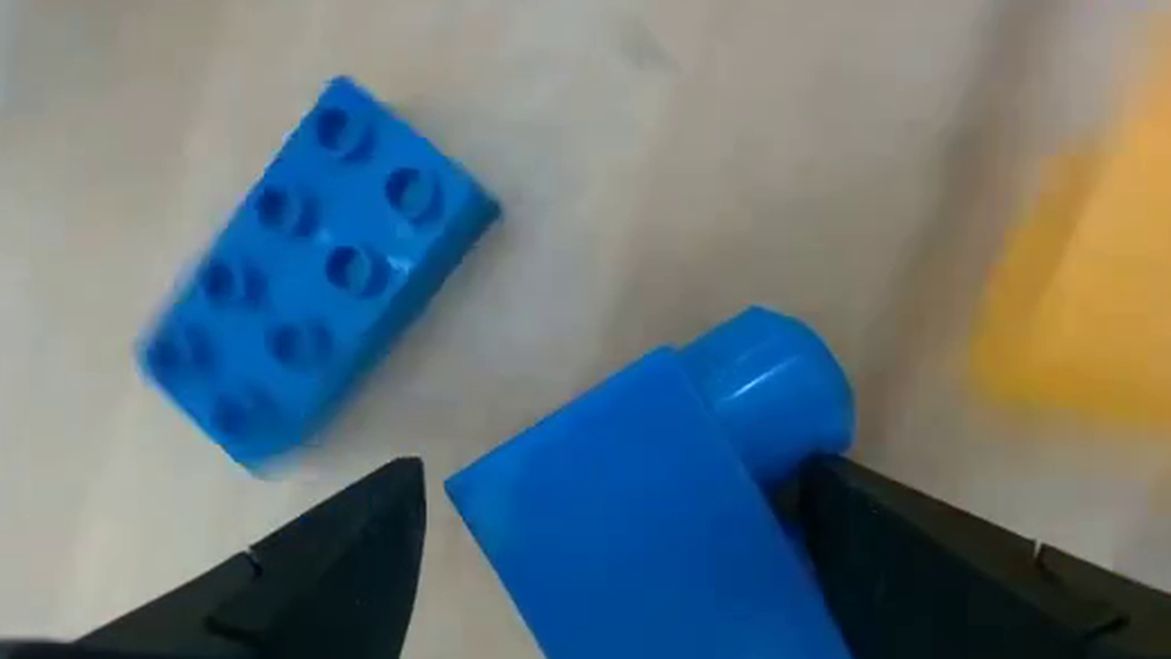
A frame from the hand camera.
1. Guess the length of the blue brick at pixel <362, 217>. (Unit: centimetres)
about 6 cm
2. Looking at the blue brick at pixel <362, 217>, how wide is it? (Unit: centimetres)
about 3 cm
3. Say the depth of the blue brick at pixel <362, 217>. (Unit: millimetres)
about 120 mm
